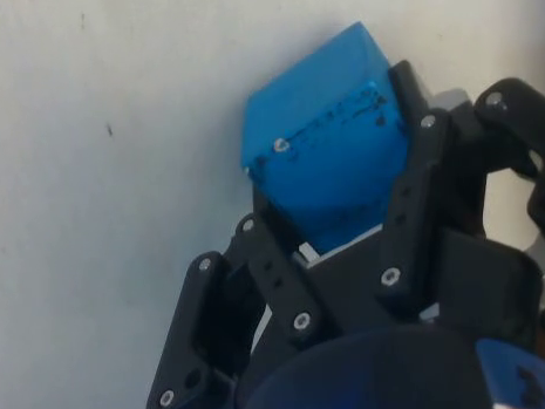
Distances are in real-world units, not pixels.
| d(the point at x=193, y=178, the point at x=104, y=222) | 0.046 m |
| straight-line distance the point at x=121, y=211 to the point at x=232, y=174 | 0.052 m |
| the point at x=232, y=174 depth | 0.303 m |
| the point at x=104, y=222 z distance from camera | 0.314 m |
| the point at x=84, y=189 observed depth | 0.304 m |
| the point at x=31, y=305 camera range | 0.337 m |
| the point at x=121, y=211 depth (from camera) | 0.311 m |
